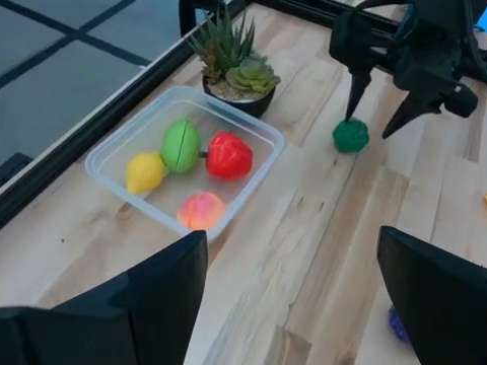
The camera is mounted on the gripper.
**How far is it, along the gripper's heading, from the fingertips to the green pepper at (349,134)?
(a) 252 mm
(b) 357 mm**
b

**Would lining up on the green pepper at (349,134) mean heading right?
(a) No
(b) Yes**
b

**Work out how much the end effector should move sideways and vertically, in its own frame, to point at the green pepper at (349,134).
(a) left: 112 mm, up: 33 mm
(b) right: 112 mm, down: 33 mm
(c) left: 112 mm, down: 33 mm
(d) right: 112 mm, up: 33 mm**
b

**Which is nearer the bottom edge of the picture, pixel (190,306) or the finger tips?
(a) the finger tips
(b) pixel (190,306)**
b

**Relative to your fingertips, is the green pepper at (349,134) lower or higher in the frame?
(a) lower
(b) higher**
b

